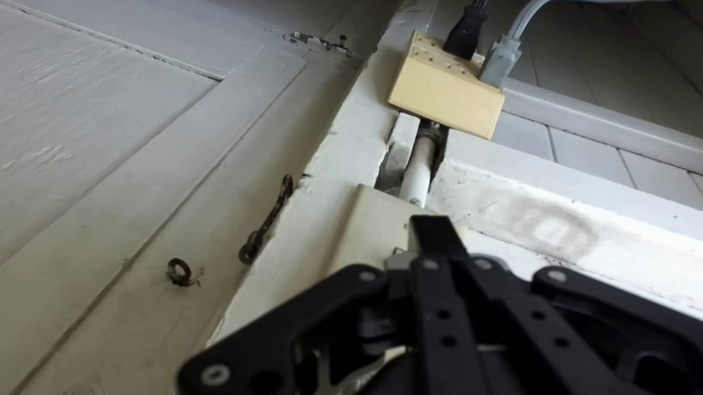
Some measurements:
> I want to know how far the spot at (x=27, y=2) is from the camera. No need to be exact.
The spot at (x=27, y=2) sits 47 cm from the camera.
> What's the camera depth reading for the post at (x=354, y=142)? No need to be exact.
The post at (x=354, y=142) lies at roughly 31 cm from the camera.
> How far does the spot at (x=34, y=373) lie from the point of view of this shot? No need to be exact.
Measured from the camera, the spot at (x=34, y=373) is 20 cm away.
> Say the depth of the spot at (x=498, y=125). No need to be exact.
The estimated depth of the spot at (x=498, y=125) from the camera is 50 cm.
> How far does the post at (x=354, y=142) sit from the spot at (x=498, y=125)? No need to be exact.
Straight-line distance, the spot at (x=498, y=125) to the post at (x=354, y=142): 25 cm.
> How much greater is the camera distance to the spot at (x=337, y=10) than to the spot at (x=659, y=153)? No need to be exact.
The depth offset of the spot at (x=337, y=10) relative to the spot at (x=659, y=153) is 20 cm.
